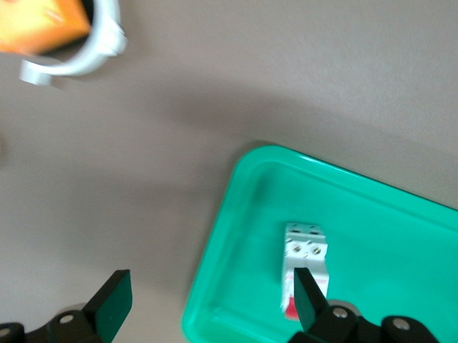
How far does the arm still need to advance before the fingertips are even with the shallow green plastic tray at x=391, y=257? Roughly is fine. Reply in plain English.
To be level with the shallow green plastic tray at x=391, y=257, the gripper must still advance 12 centimeters.
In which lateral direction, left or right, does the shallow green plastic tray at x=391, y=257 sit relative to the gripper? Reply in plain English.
To line up with the shallow green plastic tray at x=391, y=257, the gripper must shift right.
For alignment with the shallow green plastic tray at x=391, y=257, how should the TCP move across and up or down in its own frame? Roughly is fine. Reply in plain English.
The alignment correction needed for the shallow green plastic tray at x=391, y=257 in gripper coordinates is 18 centimeters to the right and 4 centimeters down.
